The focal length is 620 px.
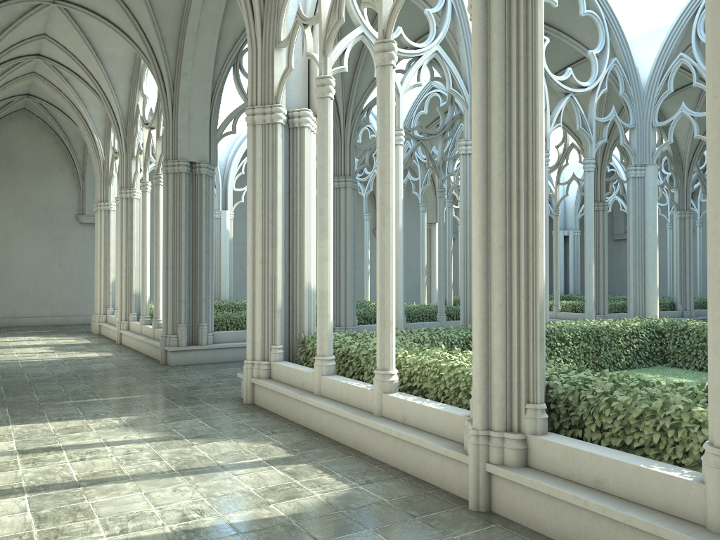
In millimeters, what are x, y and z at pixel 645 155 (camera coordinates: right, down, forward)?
(5900, -2364, 12902)

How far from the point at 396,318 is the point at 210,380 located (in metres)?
3.35

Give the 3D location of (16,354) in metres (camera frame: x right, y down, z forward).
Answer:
(-7.77, 1.90, 14.11)

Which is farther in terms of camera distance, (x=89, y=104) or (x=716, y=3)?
(x=89, y=104)

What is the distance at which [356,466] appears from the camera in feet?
18.6

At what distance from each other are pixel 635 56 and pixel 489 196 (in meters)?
11.7

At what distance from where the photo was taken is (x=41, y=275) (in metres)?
22.6

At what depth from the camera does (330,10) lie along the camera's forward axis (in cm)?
713

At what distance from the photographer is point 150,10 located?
11592mm

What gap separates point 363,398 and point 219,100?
29.1ft

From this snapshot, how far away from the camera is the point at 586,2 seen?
12366 millimetres

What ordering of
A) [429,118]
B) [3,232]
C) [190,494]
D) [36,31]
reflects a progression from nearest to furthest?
1. [190,494]
2. [36,31]
3. [429,118]
4. [3,232]

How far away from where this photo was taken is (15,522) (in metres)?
4.35

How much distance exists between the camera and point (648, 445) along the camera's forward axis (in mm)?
4252

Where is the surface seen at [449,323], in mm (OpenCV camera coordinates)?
(2333, 1400, 16226)

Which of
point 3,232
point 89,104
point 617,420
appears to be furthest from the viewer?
point 3,232

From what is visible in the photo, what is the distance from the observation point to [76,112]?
19008 mm

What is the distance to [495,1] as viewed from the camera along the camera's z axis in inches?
182

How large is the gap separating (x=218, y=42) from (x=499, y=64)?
9319 millimetres

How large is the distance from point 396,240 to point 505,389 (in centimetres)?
545

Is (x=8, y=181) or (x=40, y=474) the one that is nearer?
(x=40, y=474)

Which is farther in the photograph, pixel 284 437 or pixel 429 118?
pixel 429 118

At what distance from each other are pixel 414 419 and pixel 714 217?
3.14m
